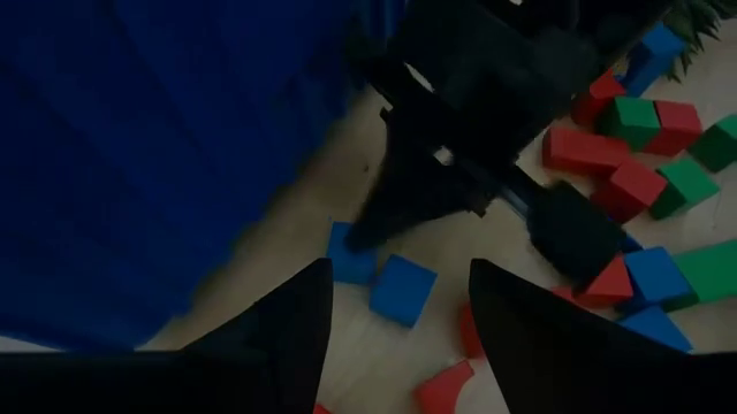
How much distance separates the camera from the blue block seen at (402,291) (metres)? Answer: about 0.22m
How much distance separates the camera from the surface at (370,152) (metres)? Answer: about 0.29m
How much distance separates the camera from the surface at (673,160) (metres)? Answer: about 0.30m
